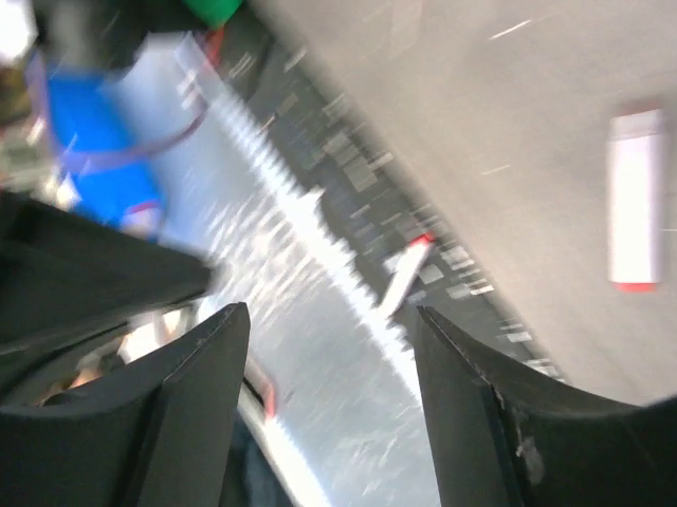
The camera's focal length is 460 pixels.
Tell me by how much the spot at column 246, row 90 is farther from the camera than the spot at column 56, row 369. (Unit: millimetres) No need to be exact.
240

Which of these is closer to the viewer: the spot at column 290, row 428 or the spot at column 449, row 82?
spot at column 449, row 82

